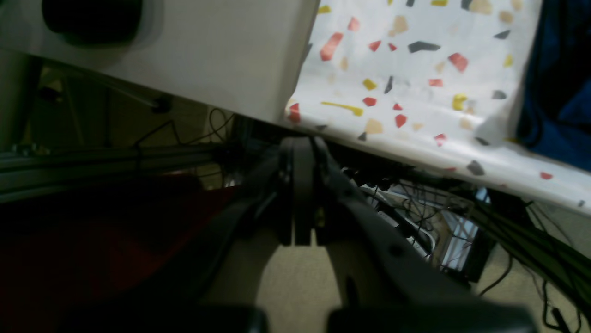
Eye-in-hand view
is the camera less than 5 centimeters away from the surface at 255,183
no
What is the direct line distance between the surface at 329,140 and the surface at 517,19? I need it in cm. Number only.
14.3
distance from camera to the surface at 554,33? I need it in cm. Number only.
15.4
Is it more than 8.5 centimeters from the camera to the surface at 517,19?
yes
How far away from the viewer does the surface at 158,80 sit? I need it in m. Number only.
0.227
